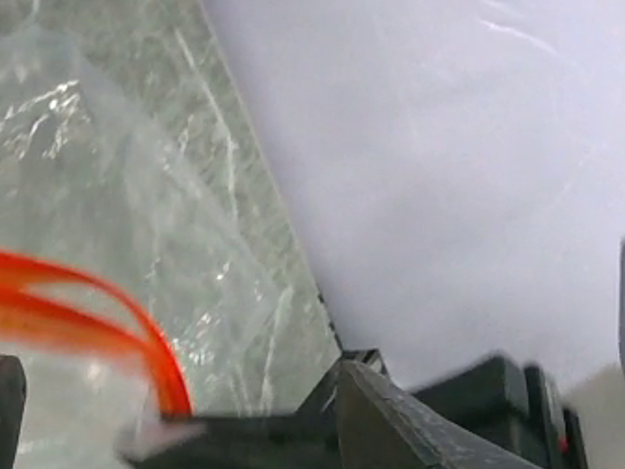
distance from the surface at (505, 155) to the surface at (276, 133): 19.2 cm
depth at the surface at (218, 131): 56.8 cm
3D distance between the surface at (434, 183) and the surface at (218, 131): 17.8 cm
